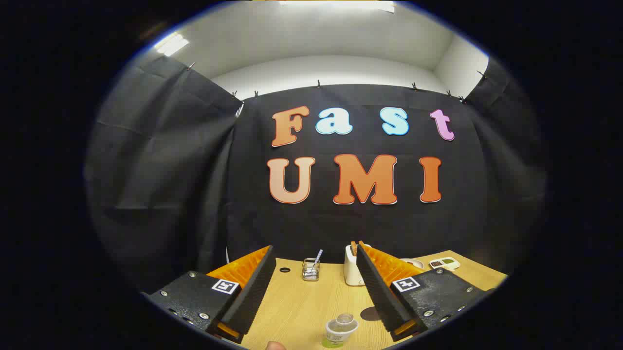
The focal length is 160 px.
Question: What's the length of the vector from point (432,234) to the white toaster-like box at (351,272)? Roughly is fine.
Answer: about 0.62 meters

Question: What's the length of the vector from point (240,79) to point (277,106)? Roughly is fine.
Answer: about 0.91 meters

Question: What's the length of the vector from point (341,78) to point (305,197)? Roughly is fine.
Answer: about 1.20 meters

Question: What's the length of the vector from point (282,278) to point (234,117)? Roughly is fine.
Answer: about 1.37 meters

Question: Does point (432,234) lie farther from the camera than the white toaster-like box at (351,272)?
Answer: yep

